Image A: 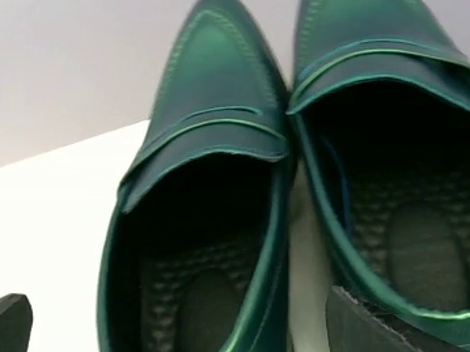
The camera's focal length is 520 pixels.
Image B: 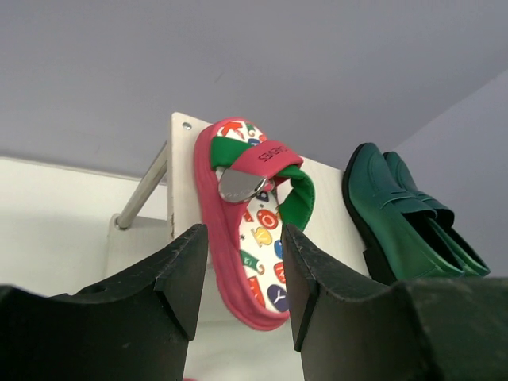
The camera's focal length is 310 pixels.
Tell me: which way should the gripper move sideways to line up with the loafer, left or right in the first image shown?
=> right
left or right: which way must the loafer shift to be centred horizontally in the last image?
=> left
